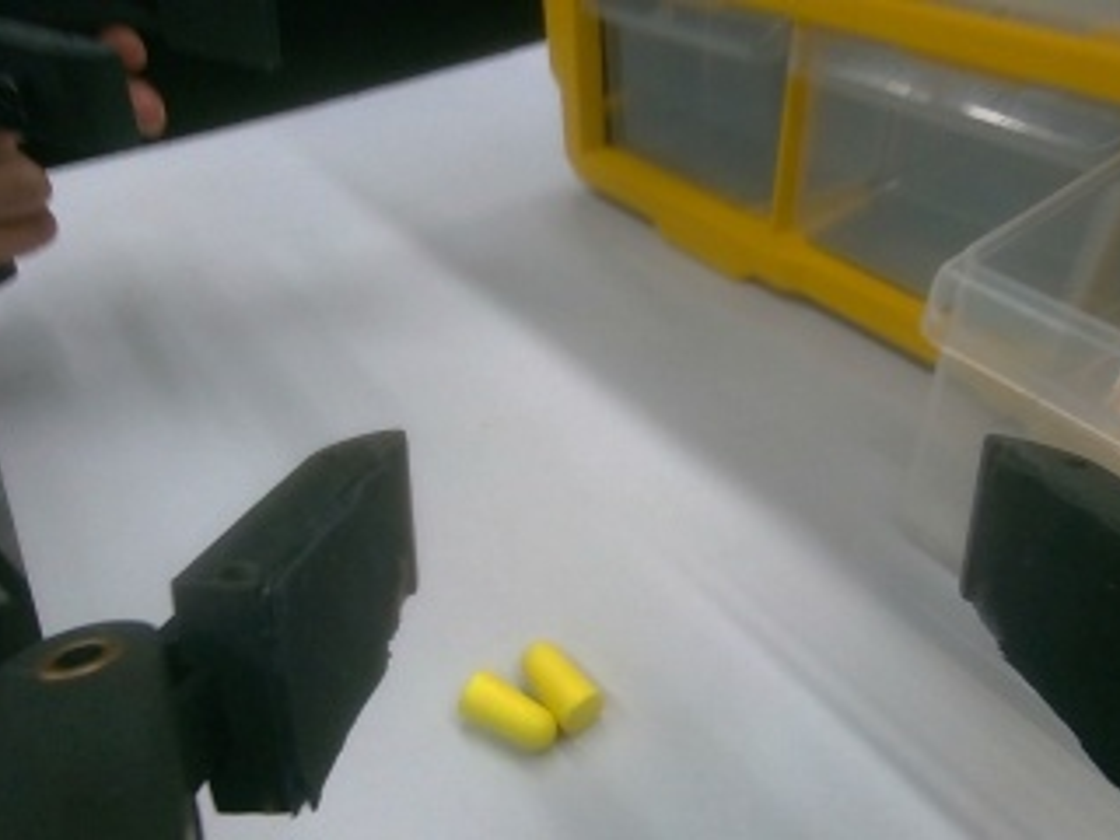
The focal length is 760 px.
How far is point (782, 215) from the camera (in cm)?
31.3
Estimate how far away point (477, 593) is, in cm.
22.1
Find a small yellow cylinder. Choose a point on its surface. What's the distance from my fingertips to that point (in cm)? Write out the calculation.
Where the fingertips would meet: pixel (678, 464), depth ≈ 11.2 cm
Small yellow cylinder: pixel (565, 691), depth ≈ 18.6 cm
Forward = object depth - fingertip depth = 18.6 - 11.2 = 7.4 cm
Right of the fingertips ≈ -2.2 cm
Down from the fingertips ≈ 6.0 cm
Total distance = √(forward² + right² + down²) = √(7.4² + (-2.2)² + 6.0²) = 9.8 cm
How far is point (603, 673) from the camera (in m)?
0.202
